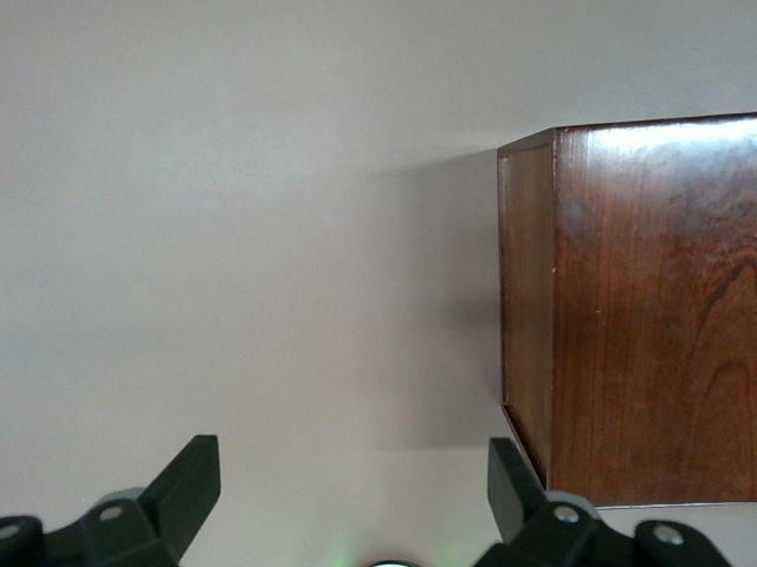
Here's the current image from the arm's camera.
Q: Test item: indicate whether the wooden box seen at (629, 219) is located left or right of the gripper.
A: right
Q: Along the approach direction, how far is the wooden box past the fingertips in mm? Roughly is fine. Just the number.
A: 213
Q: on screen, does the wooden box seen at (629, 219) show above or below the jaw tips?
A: above
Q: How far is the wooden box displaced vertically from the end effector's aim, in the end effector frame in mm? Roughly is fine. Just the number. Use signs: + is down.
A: -100
